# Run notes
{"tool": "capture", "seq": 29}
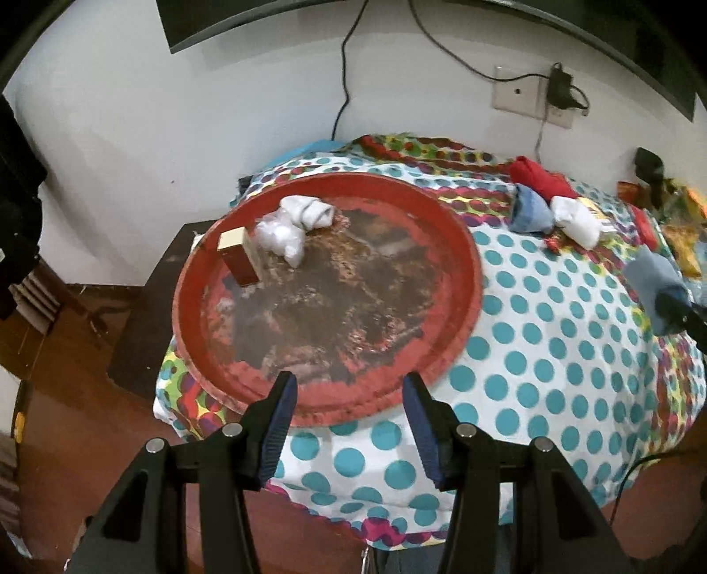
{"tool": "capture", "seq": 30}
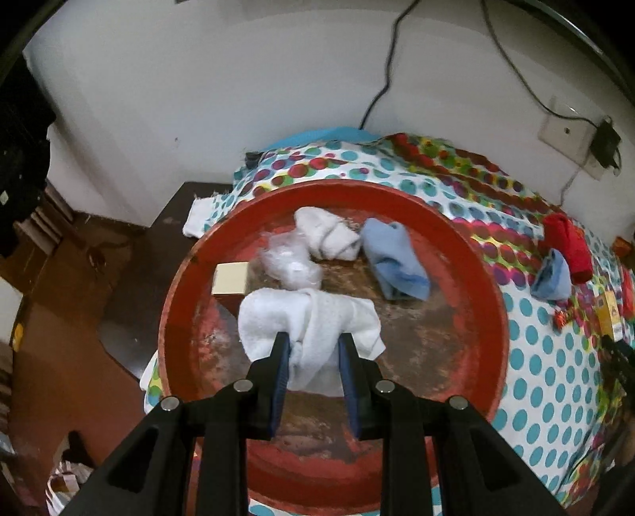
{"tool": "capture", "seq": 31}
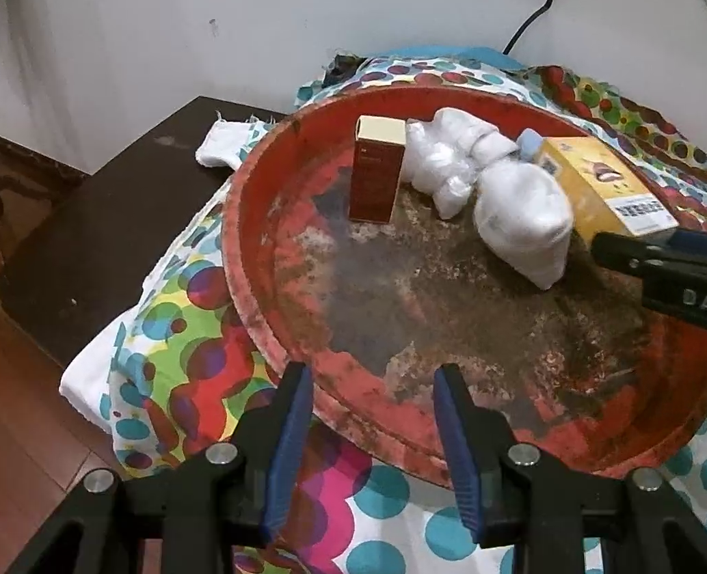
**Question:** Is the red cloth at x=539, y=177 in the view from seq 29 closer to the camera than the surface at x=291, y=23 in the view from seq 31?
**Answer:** yes

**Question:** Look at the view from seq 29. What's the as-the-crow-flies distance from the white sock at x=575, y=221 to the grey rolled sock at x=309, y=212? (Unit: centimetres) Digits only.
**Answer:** 34.5

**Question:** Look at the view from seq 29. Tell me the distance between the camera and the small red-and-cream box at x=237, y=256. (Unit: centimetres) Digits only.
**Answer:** 26.1

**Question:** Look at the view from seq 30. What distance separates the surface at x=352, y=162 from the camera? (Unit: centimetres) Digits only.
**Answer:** 29.9

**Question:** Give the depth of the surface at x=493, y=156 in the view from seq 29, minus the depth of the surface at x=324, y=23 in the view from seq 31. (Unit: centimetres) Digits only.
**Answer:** -9.2

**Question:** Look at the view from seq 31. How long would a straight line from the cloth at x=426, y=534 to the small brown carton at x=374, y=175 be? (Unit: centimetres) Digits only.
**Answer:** 19.0

